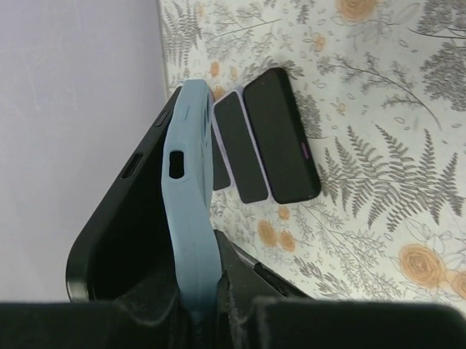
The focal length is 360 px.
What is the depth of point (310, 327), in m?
0.03
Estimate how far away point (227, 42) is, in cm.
46.3
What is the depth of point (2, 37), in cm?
57.3
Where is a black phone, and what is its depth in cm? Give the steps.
Position in the image: (268, 93)
Edges: (261, 75), (299, 201)
Apparent size = √((299 - 261)² + (201 - 75)²) = 132 px
Real size ≈ 14.9 cm
Distance = focal length × real size / apparent size = 360 × 14.9 / 132 = 40.6 cm
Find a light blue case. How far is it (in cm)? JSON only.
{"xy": [186, 183], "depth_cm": 11.8}
